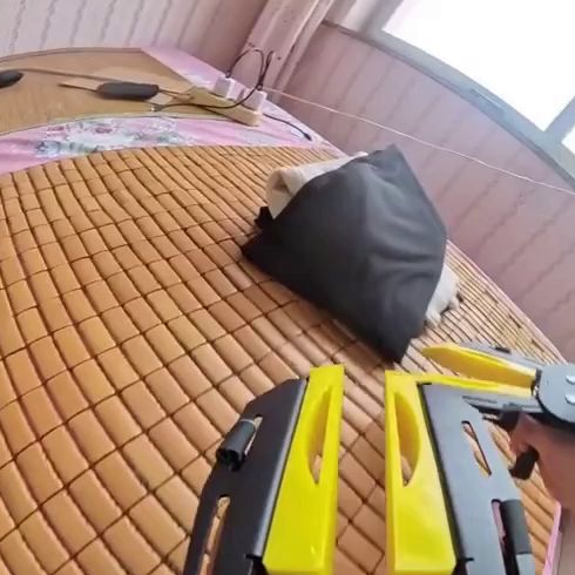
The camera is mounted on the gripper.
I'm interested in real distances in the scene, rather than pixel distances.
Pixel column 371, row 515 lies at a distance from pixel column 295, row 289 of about 285mm.
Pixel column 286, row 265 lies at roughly 433mm from the camera.
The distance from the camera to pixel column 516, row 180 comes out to 1118mm.
